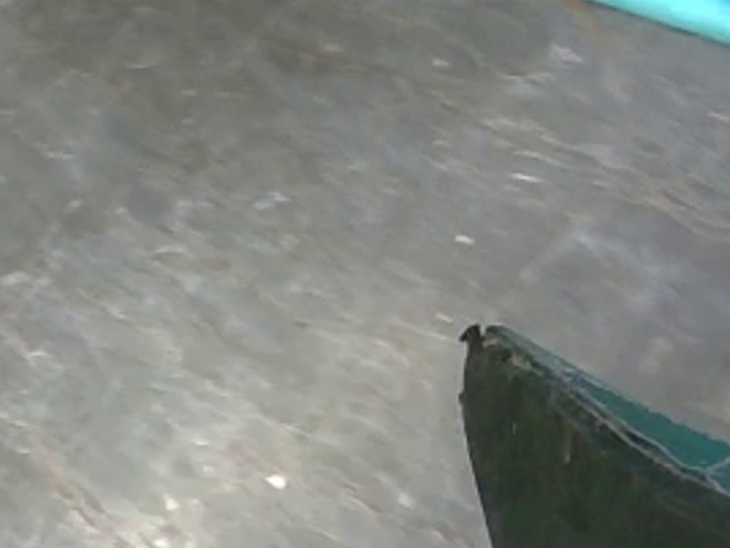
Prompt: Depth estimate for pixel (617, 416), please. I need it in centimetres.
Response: The camera sees pixel (617, 416) at a depth of 11.6 cm.

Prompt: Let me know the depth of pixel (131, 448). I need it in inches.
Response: The camera is separated from pixel (131, 448) by 14.0 in.

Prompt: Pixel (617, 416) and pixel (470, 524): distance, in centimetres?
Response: Taking depth into account, pixel (617, 416) and pixel (470, 524) are 21.6 cm apart.

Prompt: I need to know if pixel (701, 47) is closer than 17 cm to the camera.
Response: no

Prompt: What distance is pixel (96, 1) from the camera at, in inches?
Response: The depth of pixel (96, 1) is 16.1 in.

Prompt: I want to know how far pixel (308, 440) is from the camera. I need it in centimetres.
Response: Measured from the camera, pixel (308, 440) is 34.2 cm away.

